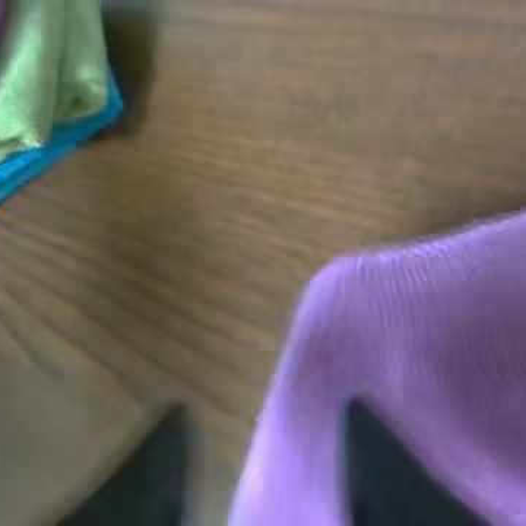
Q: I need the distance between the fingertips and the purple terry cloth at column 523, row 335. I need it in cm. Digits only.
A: 8.5
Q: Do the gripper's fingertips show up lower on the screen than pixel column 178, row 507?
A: no
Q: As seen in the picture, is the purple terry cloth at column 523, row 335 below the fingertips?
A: no
